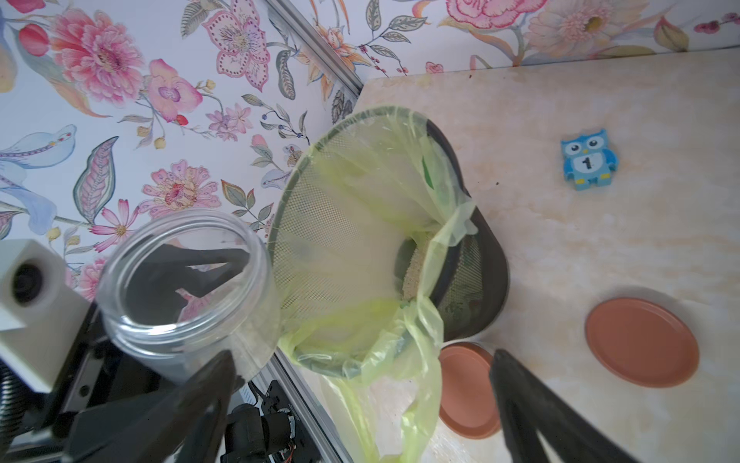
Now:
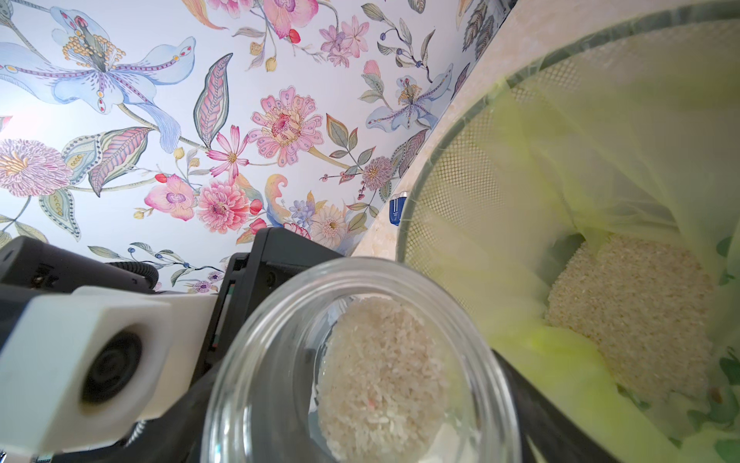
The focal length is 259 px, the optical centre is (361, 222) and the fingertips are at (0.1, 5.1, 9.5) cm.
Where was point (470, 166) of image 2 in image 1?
[313, 199]
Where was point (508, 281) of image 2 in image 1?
[367, 278]
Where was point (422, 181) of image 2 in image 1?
[280, 213]
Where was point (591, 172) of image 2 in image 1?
[386, 193]
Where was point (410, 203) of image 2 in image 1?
[273, 231]
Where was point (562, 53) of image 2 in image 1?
[335, 131]
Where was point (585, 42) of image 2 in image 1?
[342, 124]
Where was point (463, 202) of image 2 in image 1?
[316, 225]
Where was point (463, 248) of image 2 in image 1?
[321, 257]
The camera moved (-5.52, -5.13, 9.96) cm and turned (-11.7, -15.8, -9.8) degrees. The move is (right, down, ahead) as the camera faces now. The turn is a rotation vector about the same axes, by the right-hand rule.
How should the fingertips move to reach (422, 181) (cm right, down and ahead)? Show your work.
In image 1: (280, 213)
Lens distortion: small
With the camera's turn undone = (280, 213) rotated by (11.7, 15.8, 9.8) degrees = (360, 153)
Disparity in x = 360 - 422 = -62 px
Pixels from centre = 360 - 361 = -1 px
Depth = (focal length * move right - pixels from centre * move ahead) / disparity = (259 * (-5.52) - (-1) * 9.96) / (-62) = (-1429.68 - (-9.96)) / (-62) = -1419.72 / (-62) = 22.9 cm
Right of the camera ~ 5.4 cm
Down from the camera ~ -3.4 cm
Offset = (right, down, depth) - fingertips = (5.4, -3.4, 22.9) - (0.1, 5.1, 9.5) = (5.3, -8.5, 13.4) cm
Is that point where the fingertips would close? no
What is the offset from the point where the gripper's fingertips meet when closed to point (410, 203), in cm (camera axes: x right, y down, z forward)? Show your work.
In image 1: (273, 231)
Lens distortion: small
With the camera's turn undone = (273, 231) rotated by (11.7, 15.8, 9.8) degrees = (351, 170)
Disparity in x = 351 - 410 = -59 px
Pixels from centre = 351 - 361 = -10 px
Depth = (focal length * move right - pixels from centre * move ahead) / disparity = (259 * (-5.52) - (-10) * 9.96) / (-59) = (-1429.68 - (-99.6)) / (-59) = -1330.08 / (-59) = 22.5 cm
Right of the camera ~ 4.2 cm
Down from the camera ~ -1.5 cm
Offset = (right, down, depth) - fingertips = (4.2, -1.5, 22.5) - (0.1, 5.1, 9.5) = (4.1, -6.6, 13.0) cm
Is that point where the fingertips would close? no
